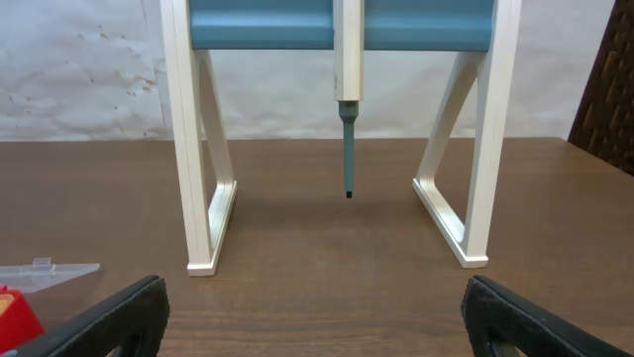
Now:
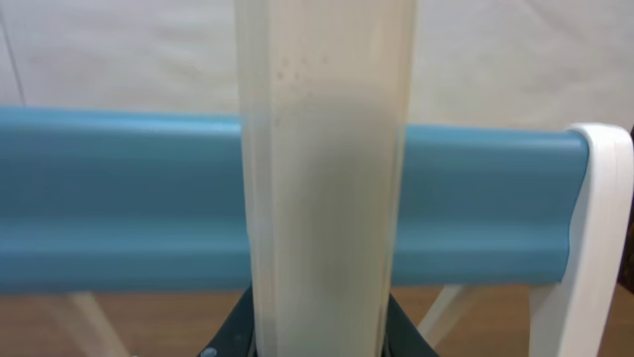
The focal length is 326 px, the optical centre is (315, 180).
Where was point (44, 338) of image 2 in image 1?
[172, 171]
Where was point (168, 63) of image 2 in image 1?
out of view
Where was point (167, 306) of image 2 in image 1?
[247, 159]
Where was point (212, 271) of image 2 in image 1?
[309, 34]
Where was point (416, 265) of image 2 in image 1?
[410, 30]
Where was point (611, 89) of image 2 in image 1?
out of view
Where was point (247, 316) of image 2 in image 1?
on the gripper
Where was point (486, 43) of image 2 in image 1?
out of view
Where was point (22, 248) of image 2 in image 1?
[224, 20]
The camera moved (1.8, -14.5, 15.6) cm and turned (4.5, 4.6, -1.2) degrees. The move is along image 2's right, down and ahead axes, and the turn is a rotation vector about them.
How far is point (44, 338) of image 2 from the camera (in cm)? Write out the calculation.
Same point in image 1: (172, 171)
Lens distortion: small
Corrected for the turn = (172, 171) rotated by (-4.5, -4.6, 1.2) degrees = (139, 193)
Disparity in y = 193 - 338 = -145 px
Pixels from centre = 193 - 180 = 13 px
Depth = (focal length × move down - pixels from centre × move ahead) / disparity = (326 × (-14.5) - 13 × 15.6) / (-145) = (-4727 - 202.8) / (-145) = -4929.8 / (-145) = 34.0 cm
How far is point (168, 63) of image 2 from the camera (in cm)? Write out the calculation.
Same point in image 1: out of view, so can't triangulate
Depth by eye ≈ 36.6 cm
